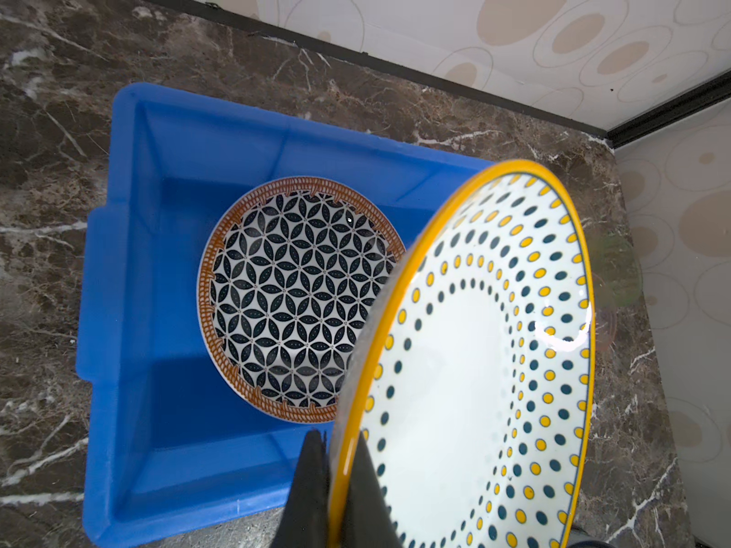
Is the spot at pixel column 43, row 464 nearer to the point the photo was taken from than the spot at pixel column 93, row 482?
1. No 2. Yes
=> 1
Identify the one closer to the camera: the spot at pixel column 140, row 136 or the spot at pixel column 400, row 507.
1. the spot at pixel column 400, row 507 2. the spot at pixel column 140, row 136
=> 1
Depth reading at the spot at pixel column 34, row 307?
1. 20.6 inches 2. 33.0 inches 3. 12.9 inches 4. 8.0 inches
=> 4
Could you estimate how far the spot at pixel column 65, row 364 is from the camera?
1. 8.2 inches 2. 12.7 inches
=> 1
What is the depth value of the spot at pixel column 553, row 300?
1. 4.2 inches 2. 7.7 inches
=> 2
